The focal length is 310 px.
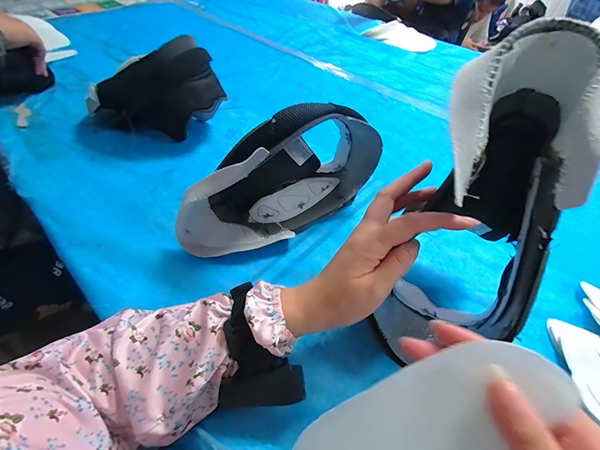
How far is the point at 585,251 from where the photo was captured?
16.52 inches

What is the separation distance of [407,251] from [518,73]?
161 millimetres

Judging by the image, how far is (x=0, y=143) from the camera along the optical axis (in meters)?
0.53

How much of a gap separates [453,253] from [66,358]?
432 millimetres

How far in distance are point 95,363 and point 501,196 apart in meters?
0.39

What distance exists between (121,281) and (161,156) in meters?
0.24

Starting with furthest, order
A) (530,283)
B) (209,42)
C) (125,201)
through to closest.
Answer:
(209,42), (125,201), (530,283)

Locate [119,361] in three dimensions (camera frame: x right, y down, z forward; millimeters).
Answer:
(-144, 109, 246)

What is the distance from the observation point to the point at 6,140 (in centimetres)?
54.5

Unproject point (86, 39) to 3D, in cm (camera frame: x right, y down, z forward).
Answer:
(-60.4, -52.4, 87.3)

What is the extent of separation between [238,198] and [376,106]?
422 millimetres

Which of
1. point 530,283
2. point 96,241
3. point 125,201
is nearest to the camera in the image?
point 530,283

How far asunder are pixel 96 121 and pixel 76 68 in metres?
0.39

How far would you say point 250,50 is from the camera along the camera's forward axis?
868 millimetres

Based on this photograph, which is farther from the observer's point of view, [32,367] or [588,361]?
[588,361]

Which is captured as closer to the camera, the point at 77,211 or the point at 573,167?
the point at 573,167

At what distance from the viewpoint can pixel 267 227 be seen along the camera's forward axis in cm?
41.8

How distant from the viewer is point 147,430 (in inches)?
9.37

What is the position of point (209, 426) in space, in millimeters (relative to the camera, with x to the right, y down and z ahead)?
(-81, 179, 274)

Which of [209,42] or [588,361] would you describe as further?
[209,42]

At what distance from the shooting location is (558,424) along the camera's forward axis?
15.8cm

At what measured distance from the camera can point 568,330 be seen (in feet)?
1.13

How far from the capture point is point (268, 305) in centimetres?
25.4
